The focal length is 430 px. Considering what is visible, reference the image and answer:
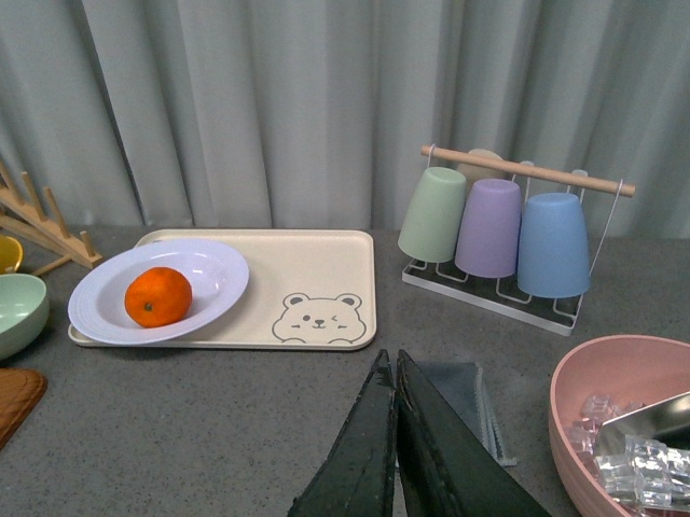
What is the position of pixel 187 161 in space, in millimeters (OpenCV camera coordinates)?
(-267, -173, 720)

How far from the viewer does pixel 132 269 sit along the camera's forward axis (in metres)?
0.609

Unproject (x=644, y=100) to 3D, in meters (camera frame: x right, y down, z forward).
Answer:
(0.448, -0.245, 0.638)

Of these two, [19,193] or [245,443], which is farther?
[19,193]

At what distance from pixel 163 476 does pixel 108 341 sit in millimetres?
168

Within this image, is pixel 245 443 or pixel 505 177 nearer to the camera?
pixel 245 443

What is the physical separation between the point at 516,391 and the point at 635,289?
0.975 ft

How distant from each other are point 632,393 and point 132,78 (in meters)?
0.729

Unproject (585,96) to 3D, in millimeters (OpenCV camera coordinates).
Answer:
(357, -249, 632)

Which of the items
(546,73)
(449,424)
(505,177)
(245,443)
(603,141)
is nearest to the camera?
(449,424)

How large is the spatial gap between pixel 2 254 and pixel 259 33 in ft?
1.561

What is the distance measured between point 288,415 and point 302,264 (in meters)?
0.281

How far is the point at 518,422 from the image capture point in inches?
16.66

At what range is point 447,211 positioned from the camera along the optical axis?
1.768 feet

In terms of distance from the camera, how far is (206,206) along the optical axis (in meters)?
0.756

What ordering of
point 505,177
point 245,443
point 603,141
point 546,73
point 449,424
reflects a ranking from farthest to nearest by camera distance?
1. point 603,141
2. point 546,73
3. point 505,177
4. point 245,443
5. point 449,424

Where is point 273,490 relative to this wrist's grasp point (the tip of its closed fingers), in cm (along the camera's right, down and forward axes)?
(-7.0, 17.3, 26.6)

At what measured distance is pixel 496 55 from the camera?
0.623m

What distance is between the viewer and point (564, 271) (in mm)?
481

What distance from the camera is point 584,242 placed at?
48.2 cm

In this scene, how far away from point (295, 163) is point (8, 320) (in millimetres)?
448

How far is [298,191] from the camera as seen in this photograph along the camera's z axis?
28.38 inches

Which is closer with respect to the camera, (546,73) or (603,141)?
(546,73)

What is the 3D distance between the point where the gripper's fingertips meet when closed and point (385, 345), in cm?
42.8

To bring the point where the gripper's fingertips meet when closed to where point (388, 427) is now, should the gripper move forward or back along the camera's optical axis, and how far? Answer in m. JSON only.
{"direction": "back", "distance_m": 0.025}

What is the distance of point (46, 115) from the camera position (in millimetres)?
655

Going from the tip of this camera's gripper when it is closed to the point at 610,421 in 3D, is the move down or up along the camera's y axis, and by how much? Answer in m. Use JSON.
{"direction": "down", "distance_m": 0.109}
